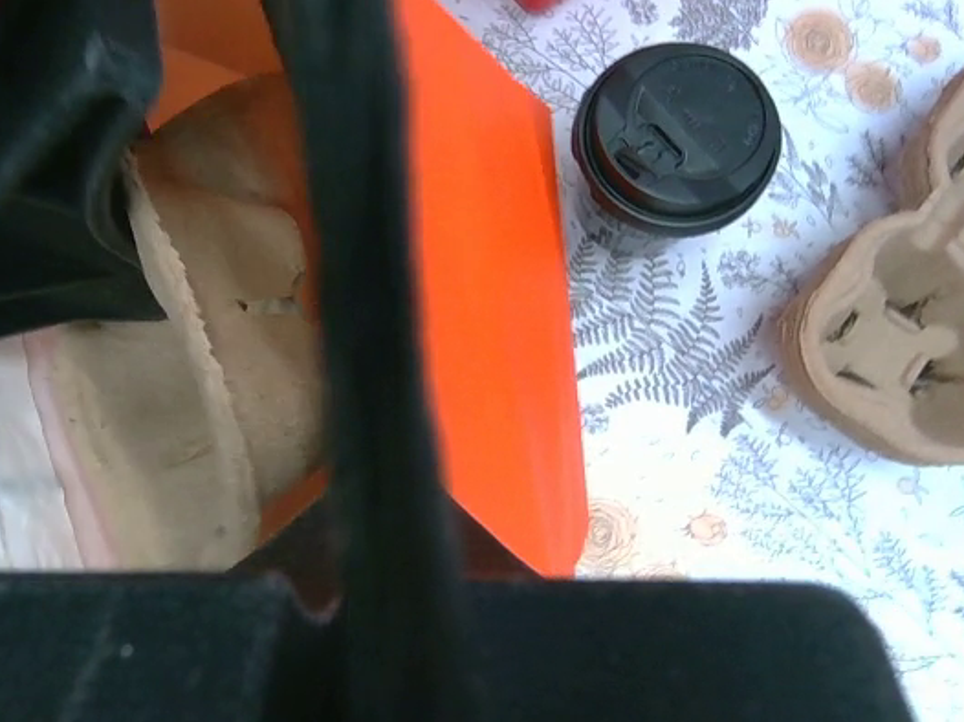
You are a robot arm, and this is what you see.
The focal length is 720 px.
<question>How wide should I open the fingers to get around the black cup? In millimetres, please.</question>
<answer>88</answer>
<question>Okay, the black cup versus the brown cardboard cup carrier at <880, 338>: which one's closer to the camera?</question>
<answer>black cup</answer>
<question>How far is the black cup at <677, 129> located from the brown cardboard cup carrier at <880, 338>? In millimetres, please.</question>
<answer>164</answer>
